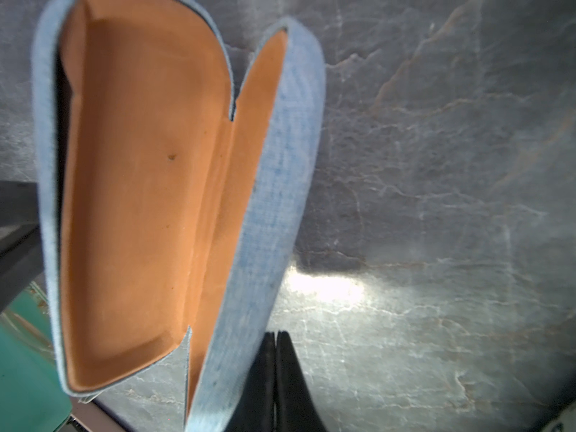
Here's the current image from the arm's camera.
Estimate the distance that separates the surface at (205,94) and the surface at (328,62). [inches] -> 1.8
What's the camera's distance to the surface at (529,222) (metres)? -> 0.091
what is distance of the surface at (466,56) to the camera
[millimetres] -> 79
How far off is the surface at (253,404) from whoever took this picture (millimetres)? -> 60
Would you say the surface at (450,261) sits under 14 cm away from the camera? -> yes
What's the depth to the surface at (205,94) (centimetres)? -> 8.5
